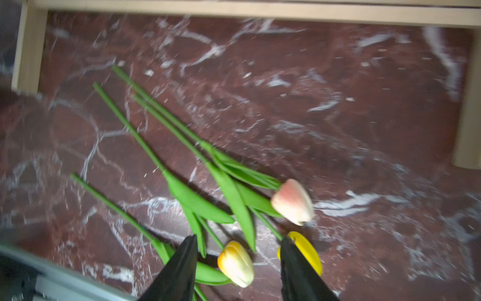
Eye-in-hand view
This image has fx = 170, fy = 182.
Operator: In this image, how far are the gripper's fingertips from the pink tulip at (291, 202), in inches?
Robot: about 4.0 in
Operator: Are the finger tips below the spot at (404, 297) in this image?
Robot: no
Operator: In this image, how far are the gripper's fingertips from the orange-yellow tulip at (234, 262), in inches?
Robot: about 4.6 in
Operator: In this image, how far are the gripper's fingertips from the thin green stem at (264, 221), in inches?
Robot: about 4.6 in
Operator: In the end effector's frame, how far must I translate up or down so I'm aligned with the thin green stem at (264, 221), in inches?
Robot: down by 3.0 in
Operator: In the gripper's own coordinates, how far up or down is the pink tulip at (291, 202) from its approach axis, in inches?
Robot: down by 1.5 in
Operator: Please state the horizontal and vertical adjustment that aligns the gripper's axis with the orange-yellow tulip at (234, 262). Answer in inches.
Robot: left by 0.1 in / down by 4.1 in
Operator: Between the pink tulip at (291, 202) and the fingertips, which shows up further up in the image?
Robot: the pink tulip at (291, 202)
